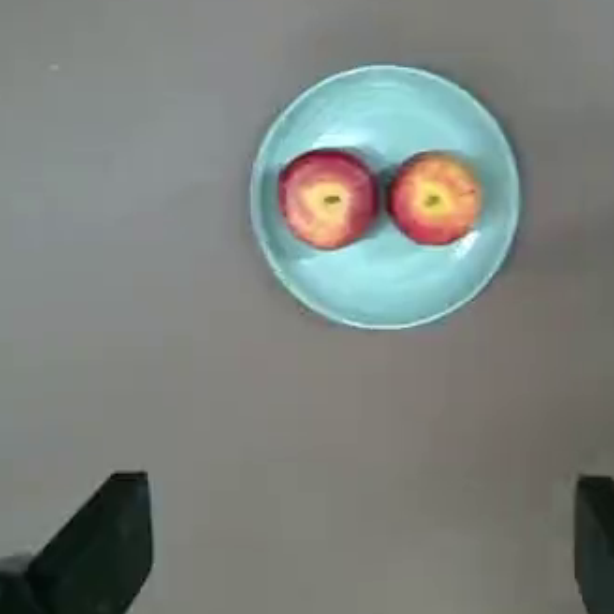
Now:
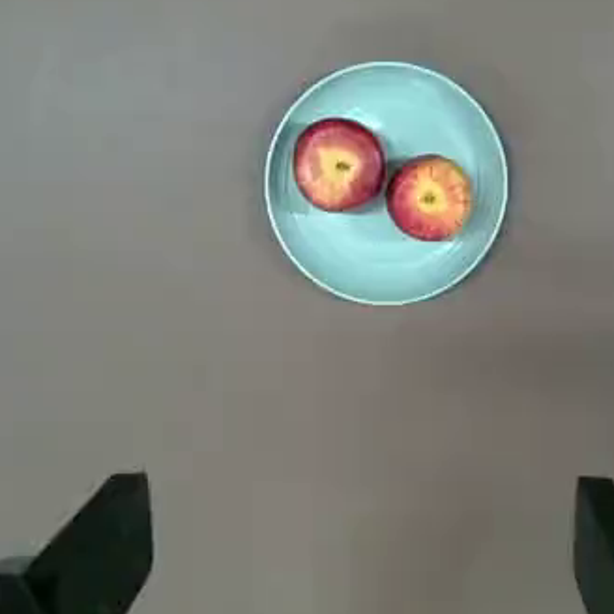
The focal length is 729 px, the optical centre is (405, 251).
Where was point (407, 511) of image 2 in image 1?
[523, 515]
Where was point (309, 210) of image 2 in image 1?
[313, 253]
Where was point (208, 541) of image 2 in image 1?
[337, 606]
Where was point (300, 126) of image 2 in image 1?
[277, 170]
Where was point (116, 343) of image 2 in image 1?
[177, 446]
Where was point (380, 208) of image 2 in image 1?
[385, 226]
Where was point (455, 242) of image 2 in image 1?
[475, 236]
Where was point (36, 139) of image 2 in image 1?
[25, 275]
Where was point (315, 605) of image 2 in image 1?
out of view
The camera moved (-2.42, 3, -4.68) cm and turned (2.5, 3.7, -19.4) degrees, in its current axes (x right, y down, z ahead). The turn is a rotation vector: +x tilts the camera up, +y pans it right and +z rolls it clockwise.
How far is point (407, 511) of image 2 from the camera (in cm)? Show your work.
Same point in image 1: (523, 515)
Lens distortion: small
With the camera's turn undone = (523, 515) rotated by (-2.5, -3.7, 19.4) degrees = (377, 567)
Parallax in y = 567 - 511 = 56 px
Pixels from centre = 567 - 251 = 316 px
Depth = (focal length * move down - pixels from centre * move ahead) / parallax = (729 * 3 - 316 * (-4.68)) / 56 = (2187 - (-1478.88)) / 56 = 3665.88 / 56 = 65.5 cm
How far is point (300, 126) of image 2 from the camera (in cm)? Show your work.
Same point in image 1: (277, 170)
Lens distortion: small
With the camera's turn undone = (277, 170) rotated by (-2.5, -3.7, 19.4) degrees = (259, 155)
Parallax in x = 259 - 300 = -41 px
Pixels from centre = 259 - 405 = -146 px
Depth = (focal length * move right - pixels from centre * move ahead) / parallax = (729 * (-2.42) - (-146) * (-4.68)) / (-41) = (-1764.18 - 683.28) / (-41) = -2447.46 / (-41) = 59.7 cm
